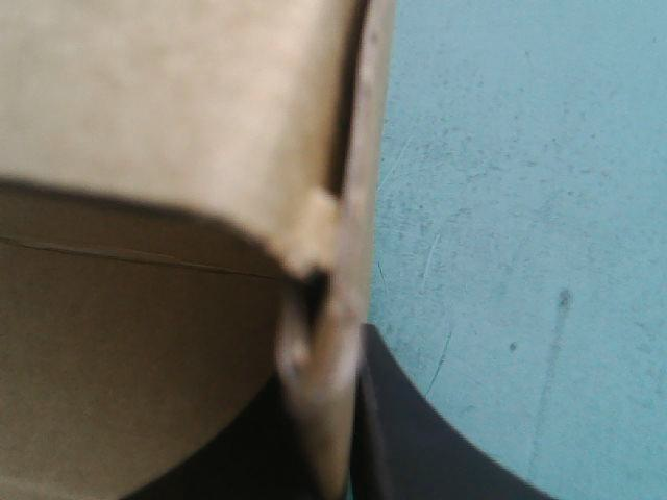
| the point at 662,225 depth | 0.279 m |
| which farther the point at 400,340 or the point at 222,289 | The point at 400,340 |
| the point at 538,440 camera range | 0.254 m |
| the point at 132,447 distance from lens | 0.195 m |
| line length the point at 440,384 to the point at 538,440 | 0.053 m |
